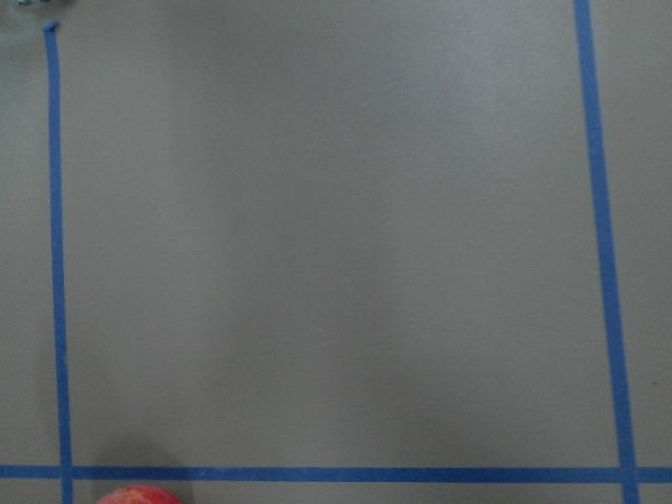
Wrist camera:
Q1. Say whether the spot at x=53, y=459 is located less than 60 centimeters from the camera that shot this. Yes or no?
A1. Yes.

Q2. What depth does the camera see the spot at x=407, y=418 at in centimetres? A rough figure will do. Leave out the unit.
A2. 33

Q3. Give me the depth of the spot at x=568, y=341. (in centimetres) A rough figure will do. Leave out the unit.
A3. 32

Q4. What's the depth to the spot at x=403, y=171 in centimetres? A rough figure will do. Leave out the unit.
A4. 34

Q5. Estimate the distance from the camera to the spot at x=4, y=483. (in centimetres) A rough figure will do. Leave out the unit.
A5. 38

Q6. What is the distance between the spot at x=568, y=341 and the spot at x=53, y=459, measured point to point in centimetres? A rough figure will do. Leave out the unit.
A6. 39

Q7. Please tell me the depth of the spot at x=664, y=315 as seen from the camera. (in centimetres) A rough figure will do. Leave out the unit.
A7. 31

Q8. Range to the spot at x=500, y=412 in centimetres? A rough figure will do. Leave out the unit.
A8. 32

